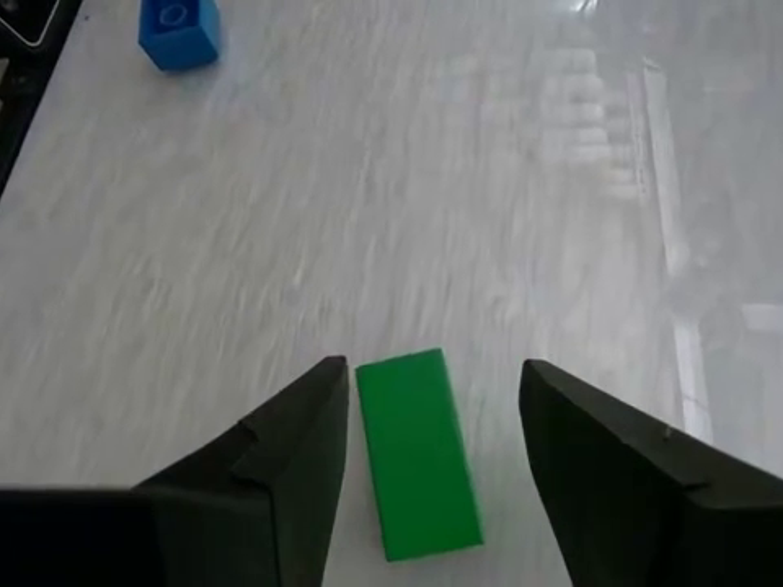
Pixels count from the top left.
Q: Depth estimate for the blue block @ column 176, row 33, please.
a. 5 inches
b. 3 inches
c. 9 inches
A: c
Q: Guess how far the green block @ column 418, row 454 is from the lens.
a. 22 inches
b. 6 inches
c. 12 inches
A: b
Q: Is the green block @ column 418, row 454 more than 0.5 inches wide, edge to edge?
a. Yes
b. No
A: a
